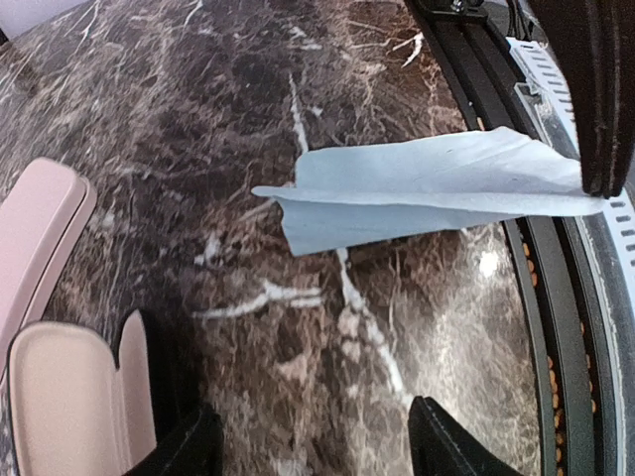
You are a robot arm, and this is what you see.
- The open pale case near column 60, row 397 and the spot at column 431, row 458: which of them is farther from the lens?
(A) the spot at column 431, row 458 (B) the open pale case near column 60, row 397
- B
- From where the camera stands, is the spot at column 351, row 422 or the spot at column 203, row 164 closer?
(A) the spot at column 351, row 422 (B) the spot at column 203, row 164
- A
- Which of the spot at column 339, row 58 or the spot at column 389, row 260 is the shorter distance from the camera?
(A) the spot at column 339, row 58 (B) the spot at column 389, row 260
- B
